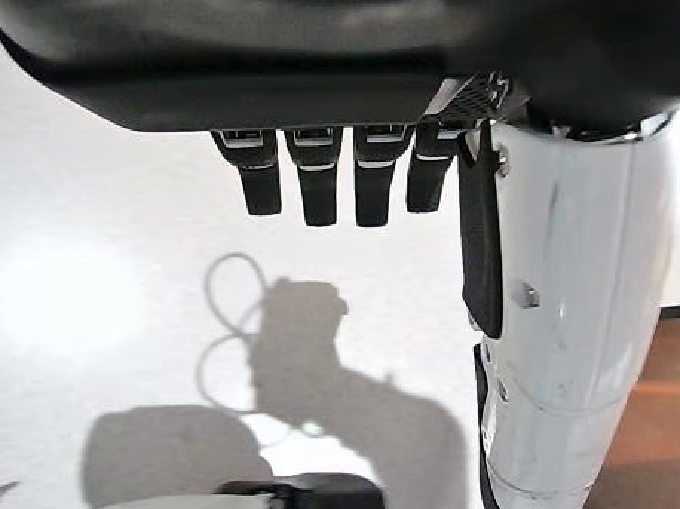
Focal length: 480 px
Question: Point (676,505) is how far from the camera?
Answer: 50.5 centimetres

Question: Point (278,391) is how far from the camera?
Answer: 53.5 centimetres

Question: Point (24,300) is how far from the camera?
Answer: 55.2 centimetres

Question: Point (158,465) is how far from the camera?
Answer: 50.6 centimetres

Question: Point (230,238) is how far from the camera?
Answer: 58.6 centimetres

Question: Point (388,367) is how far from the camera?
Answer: 55.0 centimetres

